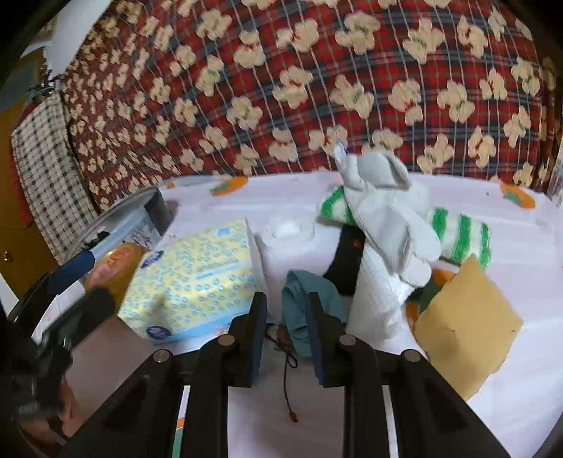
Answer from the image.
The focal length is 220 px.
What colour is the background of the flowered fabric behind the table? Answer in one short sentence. It is dark red.
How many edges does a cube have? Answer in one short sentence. A cube has twelve edges.
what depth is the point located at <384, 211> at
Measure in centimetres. around 16cm
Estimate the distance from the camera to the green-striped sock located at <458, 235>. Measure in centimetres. around 15cm
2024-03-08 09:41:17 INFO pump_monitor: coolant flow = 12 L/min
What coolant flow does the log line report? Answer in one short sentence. The coolant flow is 12 L/min.
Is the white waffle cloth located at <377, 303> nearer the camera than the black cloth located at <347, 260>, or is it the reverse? the white waffle cloth
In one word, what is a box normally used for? Storage
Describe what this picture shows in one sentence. Black gripper fingers reach over a pale table holding a patterned box, crumpled cloths and other small items, with floral fabric behind it.
